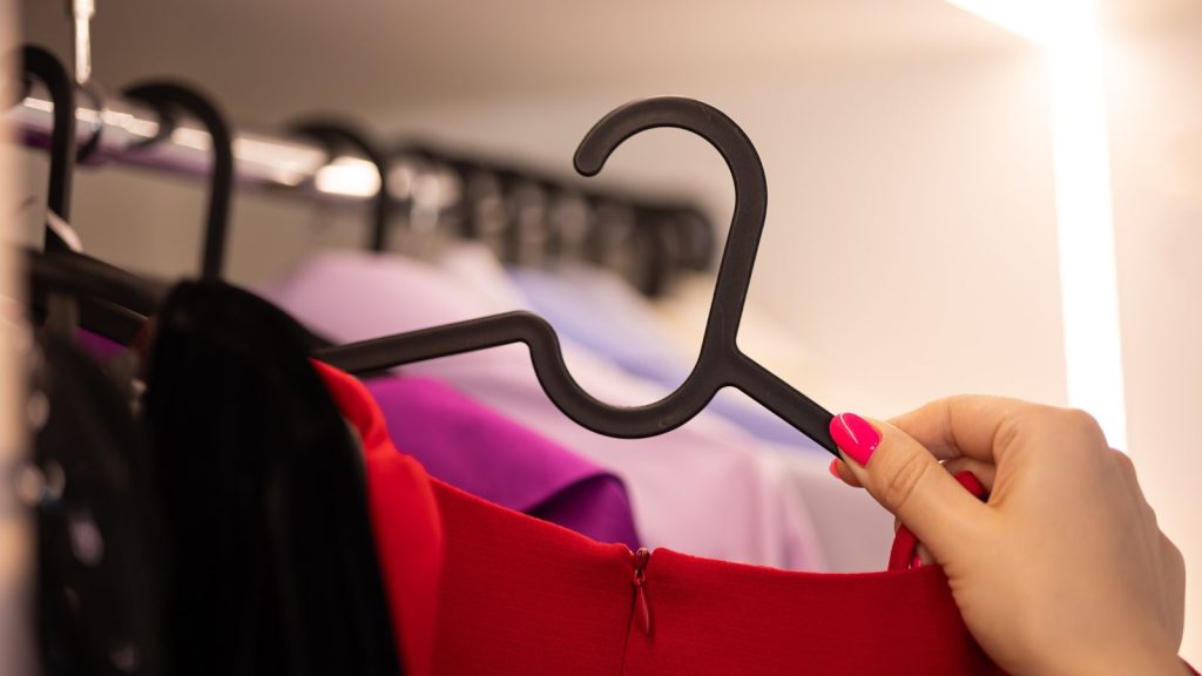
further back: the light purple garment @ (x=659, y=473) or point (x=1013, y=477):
the light purple garment @ (x=659, y=473)
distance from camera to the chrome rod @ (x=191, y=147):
938 millimetres
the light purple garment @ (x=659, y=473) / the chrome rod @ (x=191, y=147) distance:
319 millimetres
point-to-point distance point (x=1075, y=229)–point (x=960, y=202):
176 millimetres
